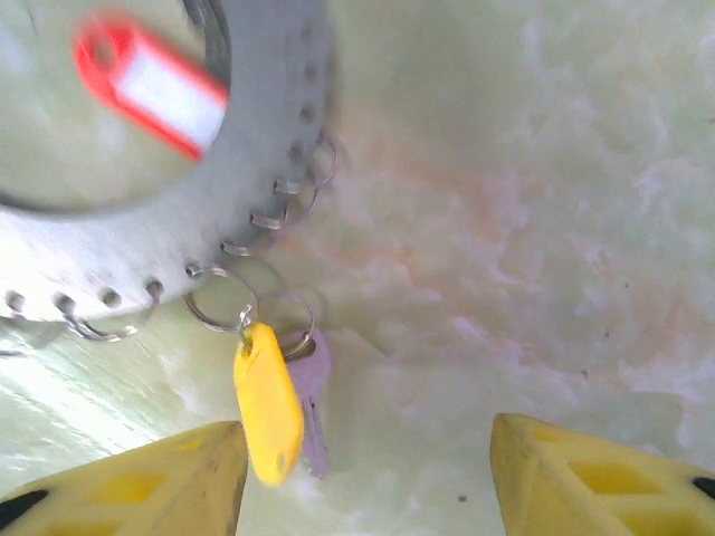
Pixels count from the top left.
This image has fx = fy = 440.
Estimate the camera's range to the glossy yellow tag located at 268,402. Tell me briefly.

About 11.7 centimetres from the camera.

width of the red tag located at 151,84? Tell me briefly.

2.5 centimetres wide.

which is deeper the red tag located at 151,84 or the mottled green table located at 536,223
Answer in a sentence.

The mottled green table is farther.

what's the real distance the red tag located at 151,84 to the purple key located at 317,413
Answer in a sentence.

It comes to 11.4 centimetres.

